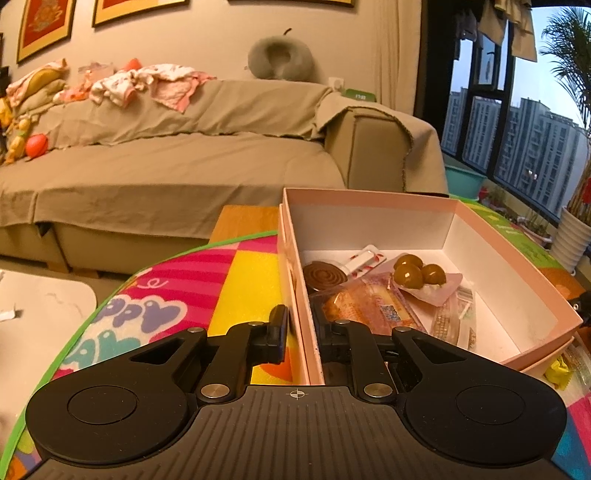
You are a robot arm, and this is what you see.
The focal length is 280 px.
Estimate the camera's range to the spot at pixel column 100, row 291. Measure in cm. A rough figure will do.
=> 82 cm.
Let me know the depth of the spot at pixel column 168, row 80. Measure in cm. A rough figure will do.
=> 102 cm.
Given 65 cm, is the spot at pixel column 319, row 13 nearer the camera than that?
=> No.
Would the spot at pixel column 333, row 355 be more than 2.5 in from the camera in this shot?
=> Yes.
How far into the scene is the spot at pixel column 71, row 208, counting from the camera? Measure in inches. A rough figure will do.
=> 28 in.
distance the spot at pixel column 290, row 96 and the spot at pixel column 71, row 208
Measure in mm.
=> 1009 mm.
